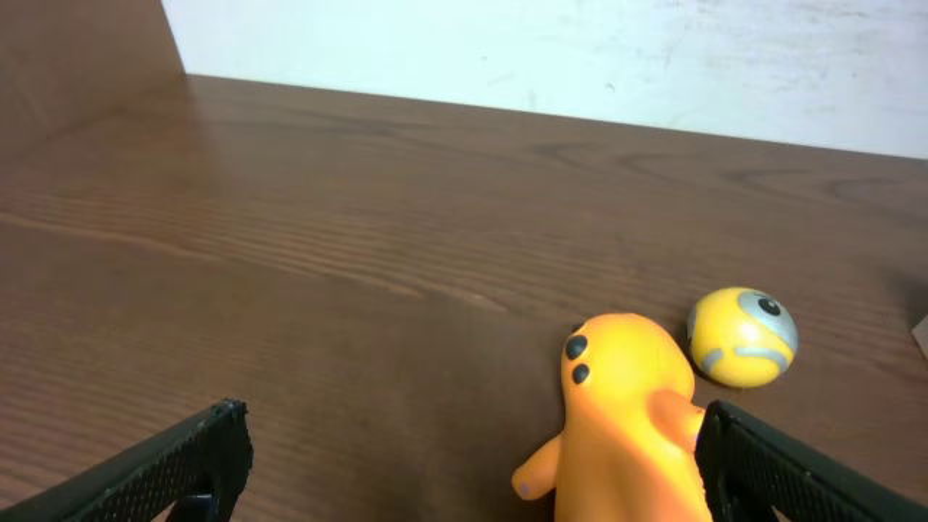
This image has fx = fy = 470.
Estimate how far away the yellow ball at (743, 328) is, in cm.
26.6
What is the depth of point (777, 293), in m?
0.350
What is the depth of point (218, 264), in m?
0.357
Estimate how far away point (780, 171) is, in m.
0.498
